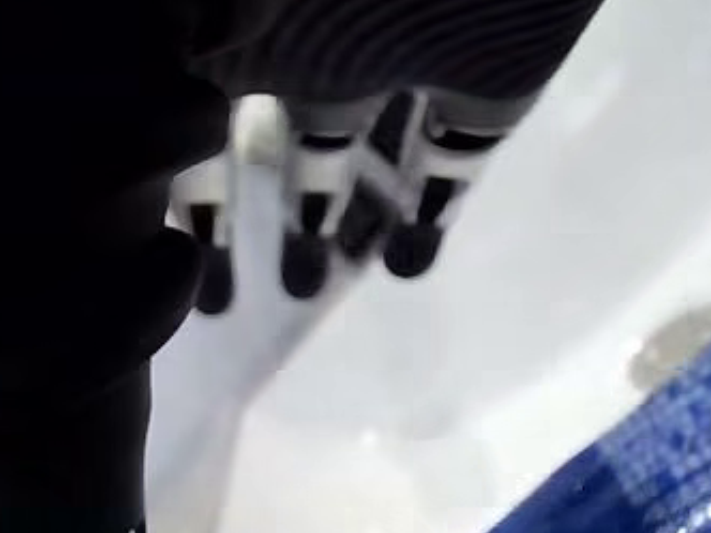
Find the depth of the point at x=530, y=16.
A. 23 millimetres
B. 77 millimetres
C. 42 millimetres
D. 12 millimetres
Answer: B.
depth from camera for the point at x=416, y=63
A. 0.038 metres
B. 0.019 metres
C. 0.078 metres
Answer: C.
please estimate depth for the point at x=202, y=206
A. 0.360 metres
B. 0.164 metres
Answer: B.
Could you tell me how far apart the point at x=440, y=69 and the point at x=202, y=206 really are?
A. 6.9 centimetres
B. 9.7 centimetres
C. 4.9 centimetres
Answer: B.
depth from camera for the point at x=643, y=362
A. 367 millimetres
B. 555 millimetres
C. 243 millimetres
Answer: A.
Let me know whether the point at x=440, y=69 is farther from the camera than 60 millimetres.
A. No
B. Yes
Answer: B.
